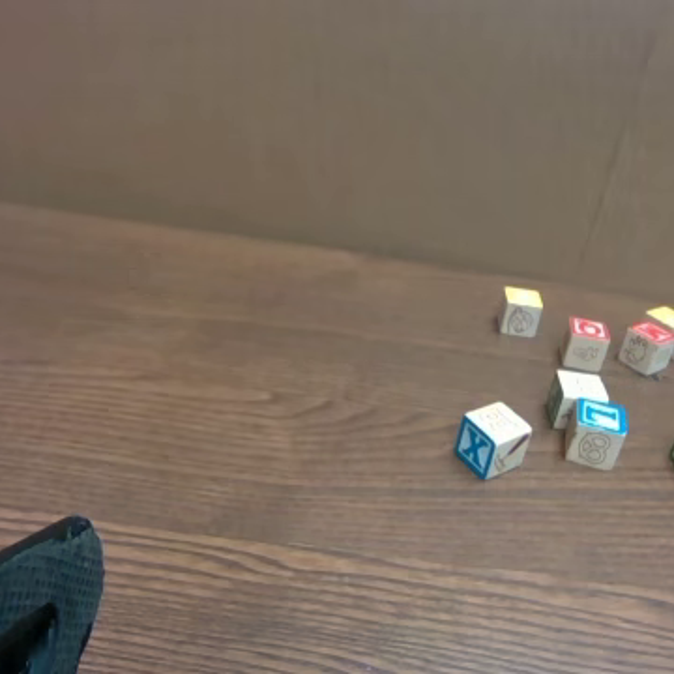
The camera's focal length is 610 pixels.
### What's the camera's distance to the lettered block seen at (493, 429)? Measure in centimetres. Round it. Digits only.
35

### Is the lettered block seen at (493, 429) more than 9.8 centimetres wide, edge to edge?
nope

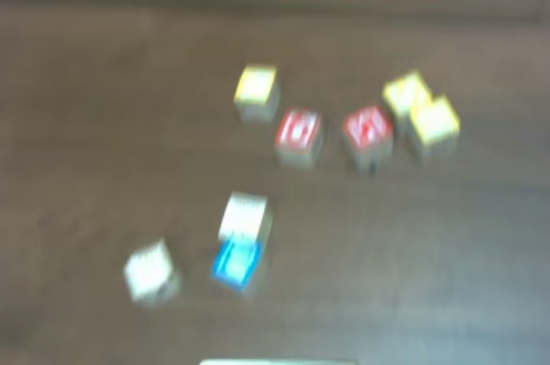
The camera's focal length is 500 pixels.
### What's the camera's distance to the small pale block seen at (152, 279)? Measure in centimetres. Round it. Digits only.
38

